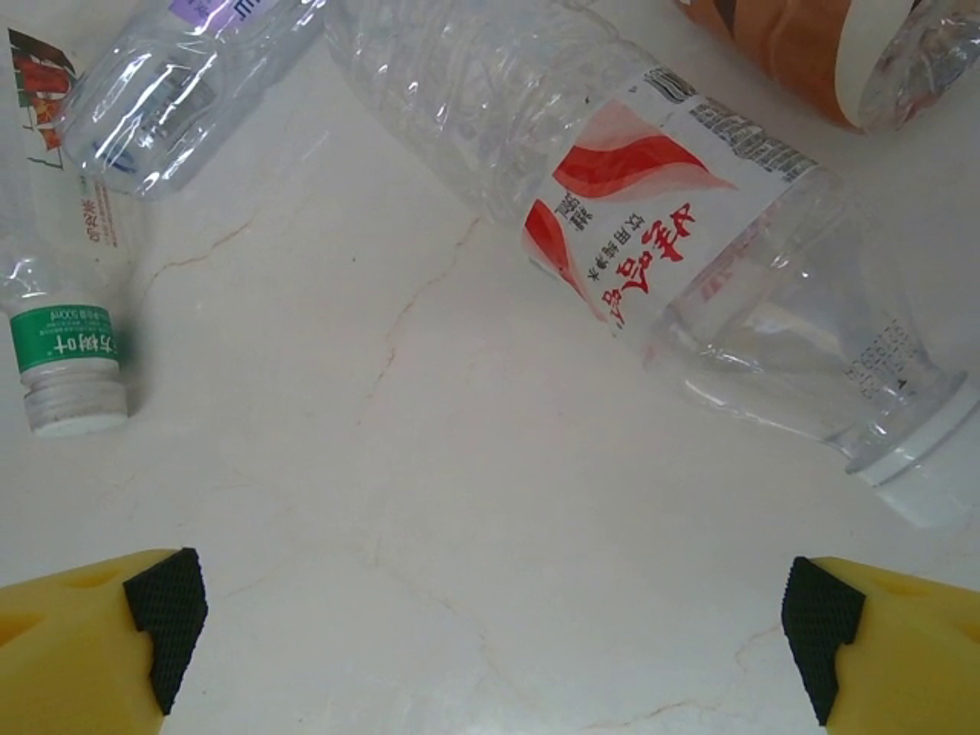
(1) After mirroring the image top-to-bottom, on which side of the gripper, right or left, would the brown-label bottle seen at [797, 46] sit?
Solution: right
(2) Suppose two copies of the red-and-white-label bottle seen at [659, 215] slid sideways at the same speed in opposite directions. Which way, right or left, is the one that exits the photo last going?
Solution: left
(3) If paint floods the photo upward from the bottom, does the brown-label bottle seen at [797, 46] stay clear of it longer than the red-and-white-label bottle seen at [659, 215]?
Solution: yes
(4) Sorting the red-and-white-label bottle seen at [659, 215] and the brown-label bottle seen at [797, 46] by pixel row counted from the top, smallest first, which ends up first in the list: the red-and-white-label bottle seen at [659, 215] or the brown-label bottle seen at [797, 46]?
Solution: the brown-label bottle
